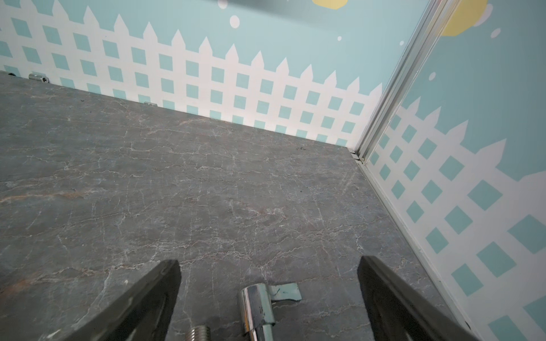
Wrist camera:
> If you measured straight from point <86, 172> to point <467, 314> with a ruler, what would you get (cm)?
About 56.6 centimeters, straight-line.
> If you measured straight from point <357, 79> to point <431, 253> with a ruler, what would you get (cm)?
About 37.0 centimeters, straight-line.
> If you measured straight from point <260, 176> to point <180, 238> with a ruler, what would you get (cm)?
About 16.1 centimeters, straight-line.
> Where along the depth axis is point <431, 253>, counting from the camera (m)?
Close to 0.334 meters.
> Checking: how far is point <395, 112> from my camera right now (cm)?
47.2 centimeters.
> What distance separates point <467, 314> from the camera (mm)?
Around 271 millimeters.
